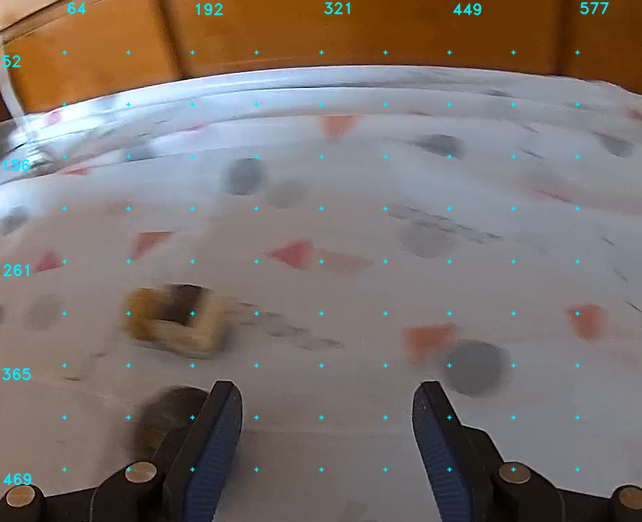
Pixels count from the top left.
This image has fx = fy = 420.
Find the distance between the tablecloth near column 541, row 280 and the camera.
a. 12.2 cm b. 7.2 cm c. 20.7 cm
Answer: c.
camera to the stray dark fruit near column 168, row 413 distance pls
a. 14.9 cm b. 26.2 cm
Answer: a.
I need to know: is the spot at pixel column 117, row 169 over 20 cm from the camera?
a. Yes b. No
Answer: a.
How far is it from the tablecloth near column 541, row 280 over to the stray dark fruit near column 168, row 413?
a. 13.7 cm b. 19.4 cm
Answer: b.
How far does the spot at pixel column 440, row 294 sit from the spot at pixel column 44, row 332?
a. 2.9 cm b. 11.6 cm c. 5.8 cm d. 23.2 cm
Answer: d.
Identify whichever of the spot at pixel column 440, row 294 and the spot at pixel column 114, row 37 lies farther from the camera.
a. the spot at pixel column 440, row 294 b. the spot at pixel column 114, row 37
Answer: b.
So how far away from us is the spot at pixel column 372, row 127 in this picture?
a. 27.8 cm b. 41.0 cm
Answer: a.
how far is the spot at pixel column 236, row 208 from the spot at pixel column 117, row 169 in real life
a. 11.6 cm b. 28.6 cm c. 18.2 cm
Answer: a.
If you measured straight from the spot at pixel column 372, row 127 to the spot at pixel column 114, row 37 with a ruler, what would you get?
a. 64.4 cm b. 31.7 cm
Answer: b.
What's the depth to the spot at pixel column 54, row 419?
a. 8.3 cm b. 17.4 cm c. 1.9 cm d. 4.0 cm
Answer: b.
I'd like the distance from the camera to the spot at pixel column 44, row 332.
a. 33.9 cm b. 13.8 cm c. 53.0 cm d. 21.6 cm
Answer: d.
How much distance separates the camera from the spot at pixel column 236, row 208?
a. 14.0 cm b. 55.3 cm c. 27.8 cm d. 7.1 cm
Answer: c.
